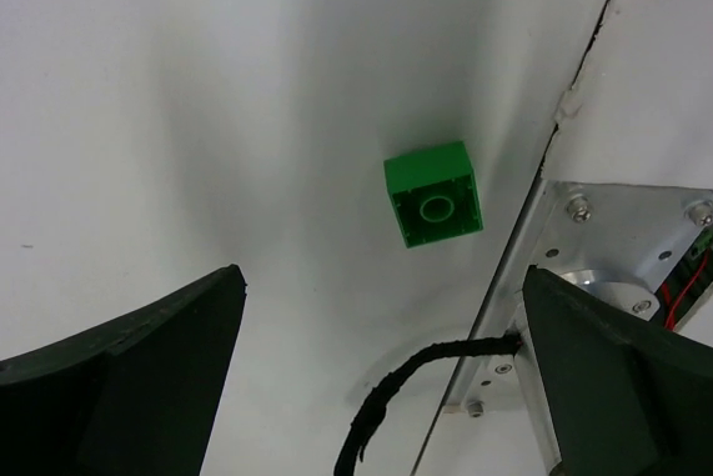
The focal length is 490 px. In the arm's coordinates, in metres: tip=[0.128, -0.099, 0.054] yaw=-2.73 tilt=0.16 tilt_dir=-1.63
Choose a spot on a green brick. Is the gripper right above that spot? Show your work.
Green brick: pixel (433, 195)
Where the gripper would land: (375, 164)
Error right in the image ≈ 0.022 m
Error up in the image ≈ -0.001 m
Image right, in the arm's axes = (cos(yaw), sin(yaw)) = (cos(-2.73), sin(-2.73)) = (-0.916, -0.400)
Image up, in the arm's axes = (-sin(yaw), cos(yaw)) = (0.400, -0.916)
Move = error right · image right + error up · image up = 0.022 · (-0.916, -0.400) + (-0.001) · (0.400, -0.916) = (-0.021, -0.008) m
Target = tip + move = (0.128, -0.099) + (-0.021, -0.008) = (0.107, -0.107) m
Length of the move = √((-0.021)² + (-0.008)²) = 0.022 m
Lined up (within 0.02 m)? 0.022 ≥ 0.02, so no
